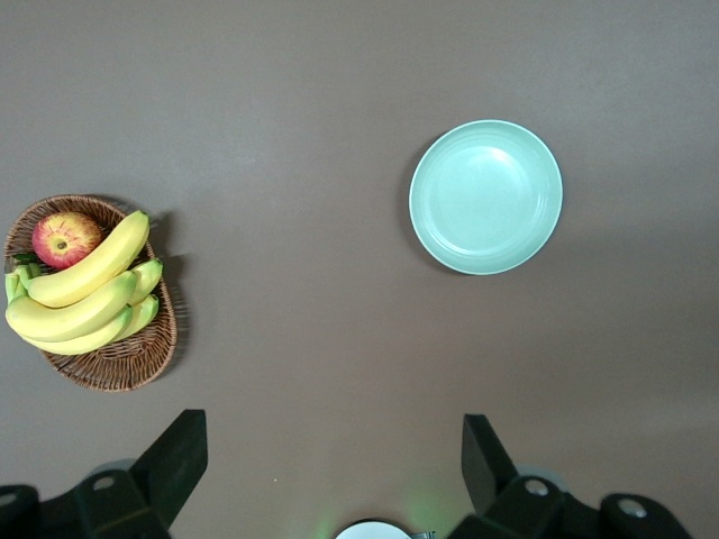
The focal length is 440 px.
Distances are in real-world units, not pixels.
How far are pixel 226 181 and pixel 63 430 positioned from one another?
1.532 ft

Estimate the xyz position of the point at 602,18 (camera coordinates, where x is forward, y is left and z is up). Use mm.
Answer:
(539, -299, 320)

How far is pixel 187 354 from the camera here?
63.7 centimetres

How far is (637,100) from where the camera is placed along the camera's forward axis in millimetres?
559

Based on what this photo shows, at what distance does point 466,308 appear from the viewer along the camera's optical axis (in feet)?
2.034

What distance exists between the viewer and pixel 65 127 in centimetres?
56.8

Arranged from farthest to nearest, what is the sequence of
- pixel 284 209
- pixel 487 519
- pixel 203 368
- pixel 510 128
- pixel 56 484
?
pixel 56 484 → pixel 203 368 → pixel 284 209 → pixel 510 128 → pixel 487 519

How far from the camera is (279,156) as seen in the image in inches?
22.68

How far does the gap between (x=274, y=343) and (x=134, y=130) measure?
1.125 ft

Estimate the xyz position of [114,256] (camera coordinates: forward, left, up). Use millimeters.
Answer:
(529, 305, 22)

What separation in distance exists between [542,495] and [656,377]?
67.7cm

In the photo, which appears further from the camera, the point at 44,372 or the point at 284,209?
the point at 44,372

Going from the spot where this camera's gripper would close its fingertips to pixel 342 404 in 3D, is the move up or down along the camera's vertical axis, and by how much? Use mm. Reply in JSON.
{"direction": "down", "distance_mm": 134}

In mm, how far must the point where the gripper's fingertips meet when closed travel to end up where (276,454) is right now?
566

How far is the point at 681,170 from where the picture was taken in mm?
578

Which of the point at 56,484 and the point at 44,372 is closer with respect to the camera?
the point at 44,372

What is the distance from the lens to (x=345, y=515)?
2.281 feet

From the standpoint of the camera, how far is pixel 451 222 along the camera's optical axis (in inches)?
23.17

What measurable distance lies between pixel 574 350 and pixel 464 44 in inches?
17.71

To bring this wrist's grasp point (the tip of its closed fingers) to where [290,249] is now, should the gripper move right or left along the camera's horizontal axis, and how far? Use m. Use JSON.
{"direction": "left", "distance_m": 0.090}

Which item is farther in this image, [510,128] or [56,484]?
[56,484]

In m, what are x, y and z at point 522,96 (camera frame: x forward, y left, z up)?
(0.559, -0.206, 0.230)

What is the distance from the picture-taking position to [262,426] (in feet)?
2.173

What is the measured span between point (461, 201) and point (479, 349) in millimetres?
217

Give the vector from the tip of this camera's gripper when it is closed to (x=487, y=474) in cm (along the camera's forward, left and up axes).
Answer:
(-4.5, -4.4, 0.7)

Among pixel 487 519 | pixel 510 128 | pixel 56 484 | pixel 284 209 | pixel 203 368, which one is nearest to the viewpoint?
pixel 487 519

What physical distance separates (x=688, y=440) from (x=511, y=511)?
0.761 metres
